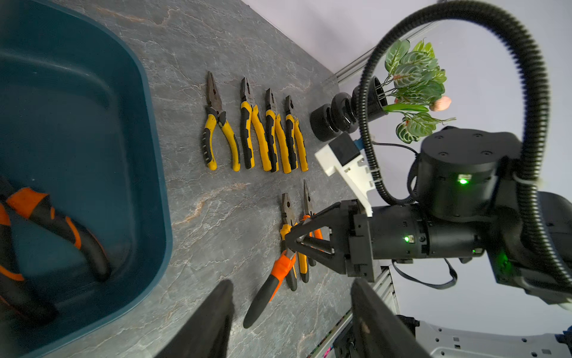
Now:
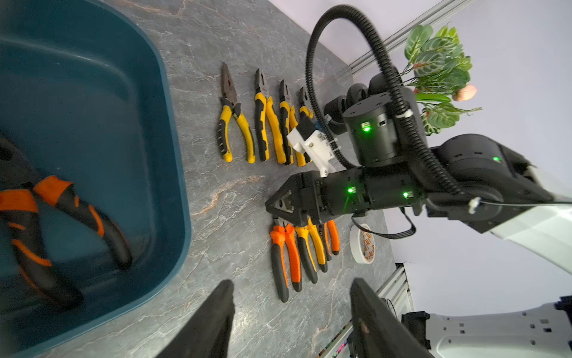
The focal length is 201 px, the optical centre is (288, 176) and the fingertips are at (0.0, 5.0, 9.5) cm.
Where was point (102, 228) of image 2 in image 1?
[79, 240]
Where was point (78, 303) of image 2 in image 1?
[52, 318]
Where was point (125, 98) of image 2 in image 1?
[105, 108]
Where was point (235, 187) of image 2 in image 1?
[220, 195]
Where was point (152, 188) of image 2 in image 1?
[132, 198]
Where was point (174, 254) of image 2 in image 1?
[155, 264]
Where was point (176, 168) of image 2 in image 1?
[158, 179]
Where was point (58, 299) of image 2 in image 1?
[31, 314]
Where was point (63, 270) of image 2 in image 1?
[36, 284]
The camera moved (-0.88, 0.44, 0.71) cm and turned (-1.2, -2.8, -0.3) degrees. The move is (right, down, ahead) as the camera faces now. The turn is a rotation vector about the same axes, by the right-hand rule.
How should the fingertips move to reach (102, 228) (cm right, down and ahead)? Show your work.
In image 1: (79, 240)
Lens distortion: small
Corrected for the turn = (79, 240) rotated by (1.2, 2.8, 0.3) degrees = (99, 231)
Shift in x = 99 − 102 = -3 px, too small to triangulate
Estimated depth ≈ 18.1 cm
Right of the camera ≈ -16.9 cm
Down from the camera ≈ 4.4 cm
Offset = (right, down, depth) − fingertips = (-16.9, 4.4, 18.1) − (0.0, 5.0, 9.5) = (-16.9, -0.6, 8.6) cm
Would closing now pinch that exact spot? no
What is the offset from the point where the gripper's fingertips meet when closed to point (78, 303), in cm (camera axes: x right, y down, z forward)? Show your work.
In image 1: (52, 318)
Lens distortion: small
Corrected for the turn = (52, 318) rotated by (1.2, 2.8, 0.3) degrees = (76, 303)
Shift in x = 76 − 78 = -2 px, too small to triangulate
Estimated depth ≈ 16.1 cm
Right of the camera ≈ -16.9 cm
Down from the camera ≈ 9.5 cm
Offset = (right, down, depth) − fingertips = (-16.9, 9.5, 16.1) − (0.0, 5.0, 9.5) = (-16.9, 4.5, 6.6) cm
Would closing now pinch that exact spot? no
